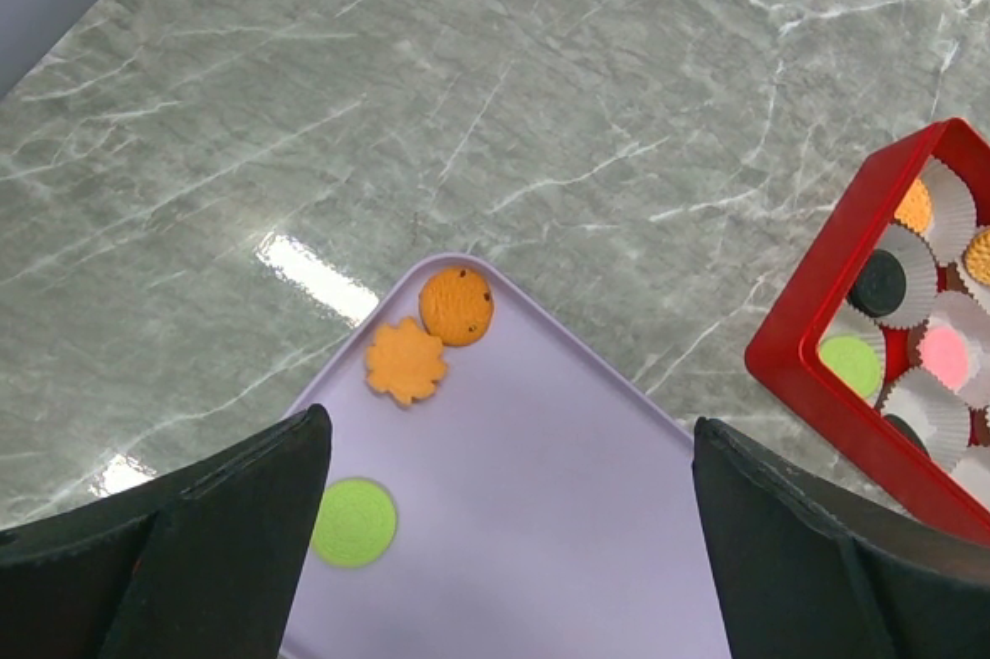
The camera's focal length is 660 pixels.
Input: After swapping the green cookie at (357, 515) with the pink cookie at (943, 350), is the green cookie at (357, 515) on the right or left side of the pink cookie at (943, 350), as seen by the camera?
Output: right
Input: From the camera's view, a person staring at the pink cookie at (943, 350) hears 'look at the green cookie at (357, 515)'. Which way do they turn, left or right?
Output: left
